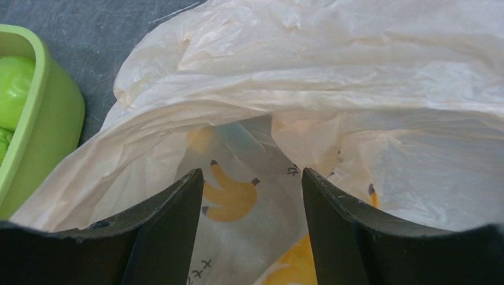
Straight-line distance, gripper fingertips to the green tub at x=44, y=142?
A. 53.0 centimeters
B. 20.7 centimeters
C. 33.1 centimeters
B. 20.7 centimeters
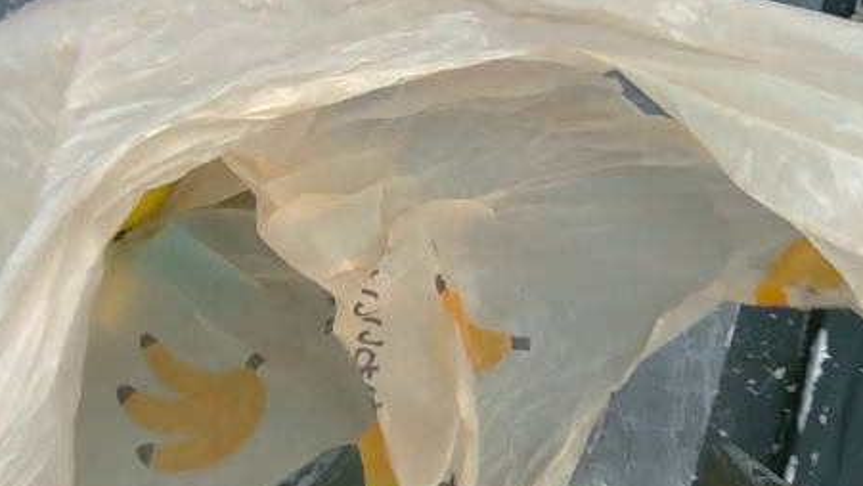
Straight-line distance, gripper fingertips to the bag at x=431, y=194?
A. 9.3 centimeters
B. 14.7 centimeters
B. 14.7 centimeters
